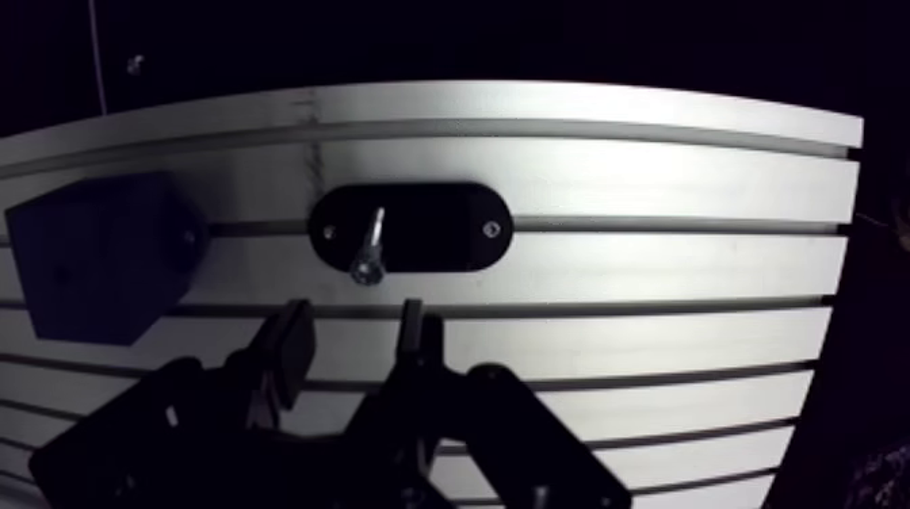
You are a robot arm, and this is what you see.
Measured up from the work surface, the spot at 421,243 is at 17 mm.
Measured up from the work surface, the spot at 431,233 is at 17 mm.
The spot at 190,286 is 0 mm above the work surface.
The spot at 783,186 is 0 mm above the work surface.
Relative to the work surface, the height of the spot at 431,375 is 149 mm.
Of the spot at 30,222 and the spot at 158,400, the spot at 30,222 is lower.
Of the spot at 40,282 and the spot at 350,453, the spot at 40,282 is lower.
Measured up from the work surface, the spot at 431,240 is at 17 mm.
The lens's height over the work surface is 260 mm.
